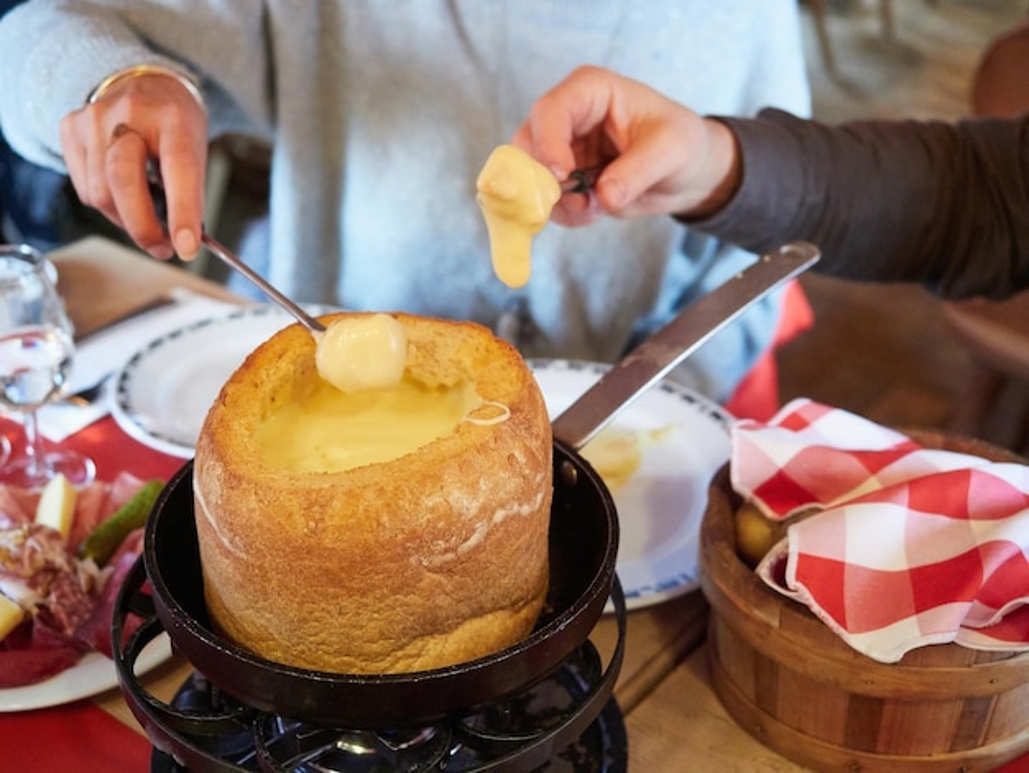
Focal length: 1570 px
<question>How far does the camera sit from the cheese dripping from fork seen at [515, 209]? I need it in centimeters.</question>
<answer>Approximately 74.4 cm.</answer>
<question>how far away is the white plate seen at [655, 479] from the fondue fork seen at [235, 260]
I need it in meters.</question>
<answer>That's roughly 0.274 m.</answer>
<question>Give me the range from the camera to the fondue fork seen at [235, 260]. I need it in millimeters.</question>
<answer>Approximately 771 mm.</answer>
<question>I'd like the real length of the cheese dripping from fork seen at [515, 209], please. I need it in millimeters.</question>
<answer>It comes to about 65 mm.</answer>
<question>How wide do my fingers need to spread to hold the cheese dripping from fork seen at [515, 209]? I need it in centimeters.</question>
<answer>Somewhere near 3.4 cm.</answer>
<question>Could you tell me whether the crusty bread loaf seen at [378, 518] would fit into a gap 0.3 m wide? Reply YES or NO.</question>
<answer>YES</answer>
